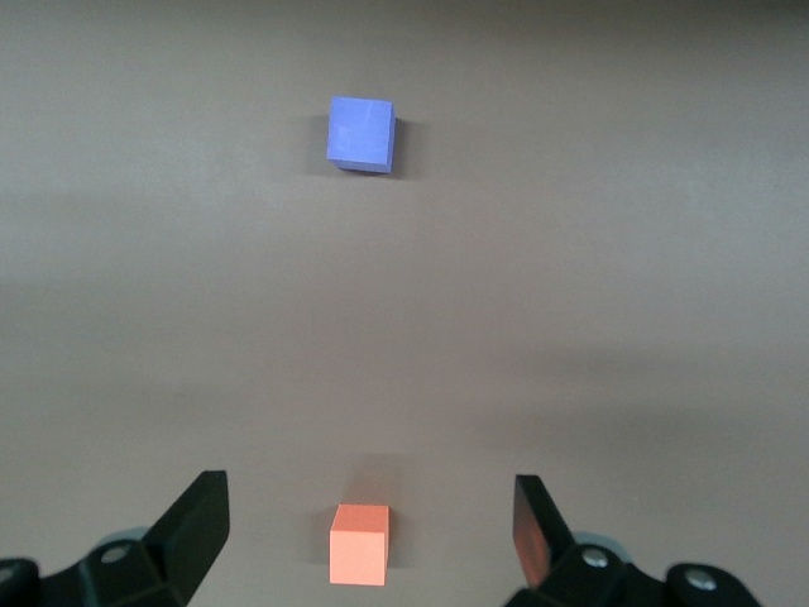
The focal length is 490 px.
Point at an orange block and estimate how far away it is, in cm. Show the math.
Position in the image: (359, 544)
Opposite edges: (328, 543), (388, 546)
Size in pixels = √((388 - 328)² + (546 - 543)²) = 60 px
True size ≈ 6.5 cm
Depth = focal length × true size / size in pixels = 490 × 6.5 / 60 = 53.1 cm
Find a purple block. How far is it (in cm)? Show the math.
Position in the image: (362, 133)
Opposite edges: (328, 131), (395, 138)
Size in pixels = √((395 - 328)² + (138 - 131)²) = 67 px
True size ≈ 6.5 cm
Depth = focal length × true size / size in pixels = 490 × 6.5 / 67 = 47.5 cm
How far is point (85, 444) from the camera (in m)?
0.582
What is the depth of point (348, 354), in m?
0.560
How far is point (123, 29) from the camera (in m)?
0.518
